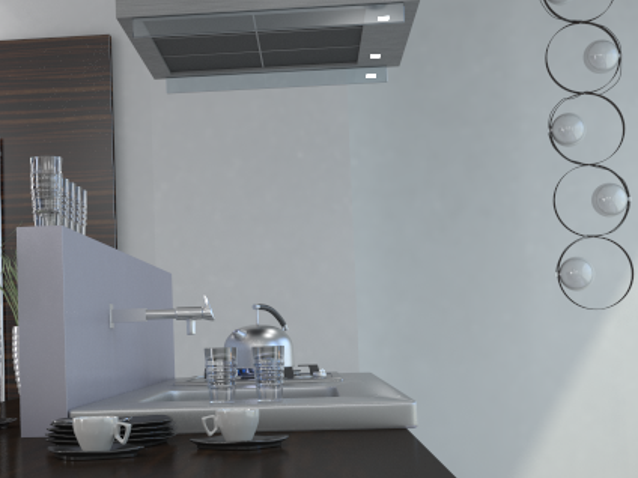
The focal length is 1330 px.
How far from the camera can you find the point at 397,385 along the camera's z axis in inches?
276

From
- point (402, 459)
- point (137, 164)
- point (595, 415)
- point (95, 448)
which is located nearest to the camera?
point (402, 459)

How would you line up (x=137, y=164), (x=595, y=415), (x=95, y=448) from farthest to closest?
(x=595, y=415) → (x=137, y=164) → (x=95, y=448)

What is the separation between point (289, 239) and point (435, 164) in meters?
1.23

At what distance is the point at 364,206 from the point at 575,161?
1.18 meters

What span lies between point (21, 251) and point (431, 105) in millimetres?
4559

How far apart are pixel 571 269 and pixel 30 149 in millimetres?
2574

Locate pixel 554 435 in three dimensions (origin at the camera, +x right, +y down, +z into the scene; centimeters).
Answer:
(119, 100, 700)

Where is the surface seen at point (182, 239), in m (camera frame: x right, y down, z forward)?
(-0.64, 0.00, 6.20)

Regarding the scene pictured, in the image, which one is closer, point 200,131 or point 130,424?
point 130,424

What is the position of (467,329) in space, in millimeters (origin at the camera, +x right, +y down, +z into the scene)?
(759, 471, 7042)

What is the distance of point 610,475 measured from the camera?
6990 mm

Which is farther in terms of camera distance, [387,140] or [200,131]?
[387,140]

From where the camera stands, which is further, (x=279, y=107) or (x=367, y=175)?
(x=367, y=175)

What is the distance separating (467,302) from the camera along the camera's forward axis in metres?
7.05

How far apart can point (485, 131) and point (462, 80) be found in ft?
0.97

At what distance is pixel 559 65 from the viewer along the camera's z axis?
281 inches

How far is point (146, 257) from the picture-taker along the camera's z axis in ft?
20.3

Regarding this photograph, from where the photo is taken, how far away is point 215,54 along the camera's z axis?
4.65 meters

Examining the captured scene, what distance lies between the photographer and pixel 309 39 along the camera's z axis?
14.8 ft

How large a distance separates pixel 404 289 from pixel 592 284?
95cm

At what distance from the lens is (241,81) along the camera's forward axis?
4.95m

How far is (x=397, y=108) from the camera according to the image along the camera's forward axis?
23.4 ft
